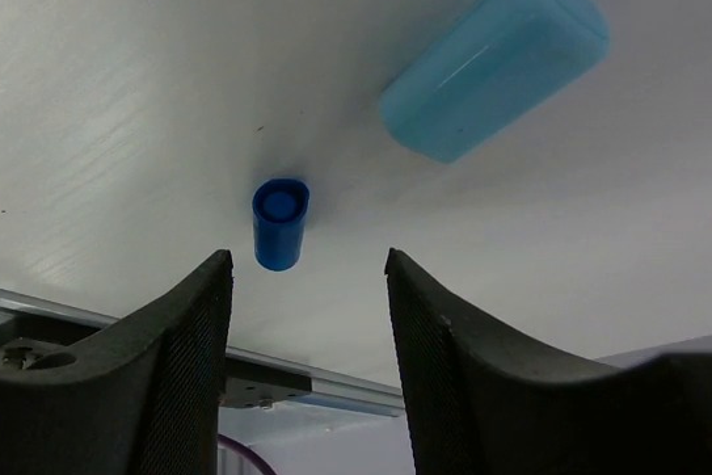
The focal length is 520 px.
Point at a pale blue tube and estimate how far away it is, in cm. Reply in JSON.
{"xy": [533, 34], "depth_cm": 8.7}
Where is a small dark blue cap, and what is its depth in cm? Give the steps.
Position in the image: (279, 202)
Edge pixels: (253, 220), (304, 228)
Apparent size = √((304 − 253)² + (228 − 220)²) = 52 px
True size ≈ 1.5 cm
Depth = focal length × true size / apparent size = 520 × 1.5 / 52 = 15.0 cm
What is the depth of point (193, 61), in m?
0.106
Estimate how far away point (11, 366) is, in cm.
7.0
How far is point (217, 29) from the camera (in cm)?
10.0
